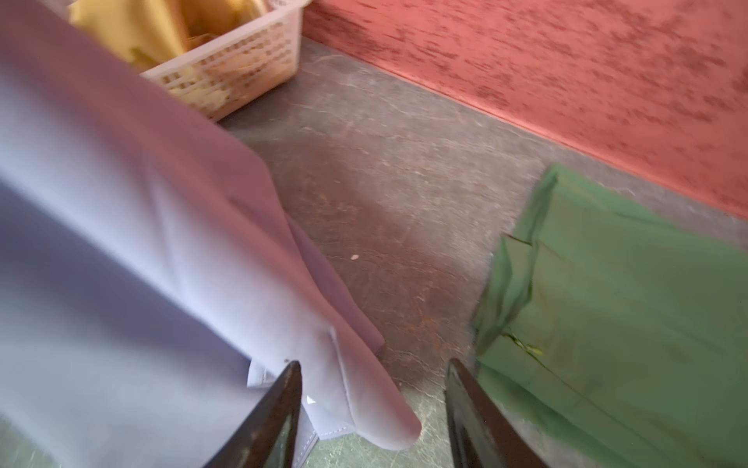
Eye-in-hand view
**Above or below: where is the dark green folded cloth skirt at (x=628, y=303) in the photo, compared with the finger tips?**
above

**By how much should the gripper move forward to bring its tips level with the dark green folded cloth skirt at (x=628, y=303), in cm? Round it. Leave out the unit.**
12

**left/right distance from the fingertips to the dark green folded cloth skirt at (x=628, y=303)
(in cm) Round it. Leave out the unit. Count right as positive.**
23

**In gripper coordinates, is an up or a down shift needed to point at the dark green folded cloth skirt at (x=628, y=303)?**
down

